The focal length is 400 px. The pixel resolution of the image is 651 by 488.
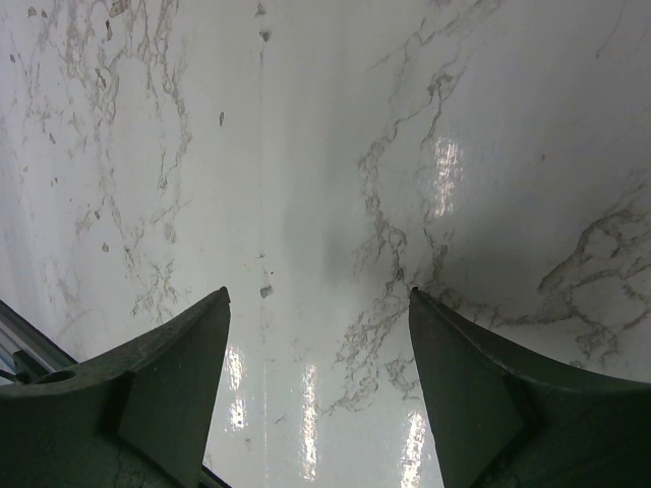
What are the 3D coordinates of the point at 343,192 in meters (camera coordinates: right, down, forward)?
(0.008, -0.022, 0.163)

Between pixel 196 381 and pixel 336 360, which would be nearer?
pixel 196 381

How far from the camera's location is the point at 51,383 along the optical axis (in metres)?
0.070

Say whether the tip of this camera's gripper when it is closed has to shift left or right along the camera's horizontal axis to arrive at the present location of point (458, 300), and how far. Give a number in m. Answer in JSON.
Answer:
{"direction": "right", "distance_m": 0.050}

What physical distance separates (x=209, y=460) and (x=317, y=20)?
27.9cm

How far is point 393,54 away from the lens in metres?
0.138

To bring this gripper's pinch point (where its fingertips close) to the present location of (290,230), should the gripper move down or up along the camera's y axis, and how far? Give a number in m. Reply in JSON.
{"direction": "up", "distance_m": 0.028}

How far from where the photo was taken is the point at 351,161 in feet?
0.516

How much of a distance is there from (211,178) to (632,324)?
18.7 cm

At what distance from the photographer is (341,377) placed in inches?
7.28

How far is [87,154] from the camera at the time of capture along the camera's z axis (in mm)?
288

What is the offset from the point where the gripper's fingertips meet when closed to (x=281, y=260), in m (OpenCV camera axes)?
(-0.019, -0.013, 0.043)

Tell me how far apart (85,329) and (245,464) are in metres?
0.213

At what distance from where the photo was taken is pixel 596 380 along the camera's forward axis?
0.066 metres

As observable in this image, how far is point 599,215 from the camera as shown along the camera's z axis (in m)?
0.112

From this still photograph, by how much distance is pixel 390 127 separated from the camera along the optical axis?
145 millimetres

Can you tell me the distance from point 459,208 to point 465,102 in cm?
3.5

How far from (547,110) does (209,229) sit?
0.170 m

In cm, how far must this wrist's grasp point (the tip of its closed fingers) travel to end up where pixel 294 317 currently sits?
5.0

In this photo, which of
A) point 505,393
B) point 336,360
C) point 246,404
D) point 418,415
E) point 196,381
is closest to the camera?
point 505,393

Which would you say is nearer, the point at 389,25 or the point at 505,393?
the point at 505,393

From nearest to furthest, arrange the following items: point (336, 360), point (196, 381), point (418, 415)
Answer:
point (196, 381) → point (418, 415) → point (336, 360)

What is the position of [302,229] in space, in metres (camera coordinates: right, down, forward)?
(-0.010, -0.007, 0.180)

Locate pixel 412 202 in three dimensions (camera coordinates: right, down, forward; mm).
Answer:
(32, -16, 146)

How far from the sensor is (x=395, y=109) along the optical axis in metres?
0.142

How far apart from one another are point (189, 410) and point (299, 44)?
140mm

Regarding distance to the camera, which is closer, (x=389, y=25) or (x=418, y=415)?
(x=389, y=25)
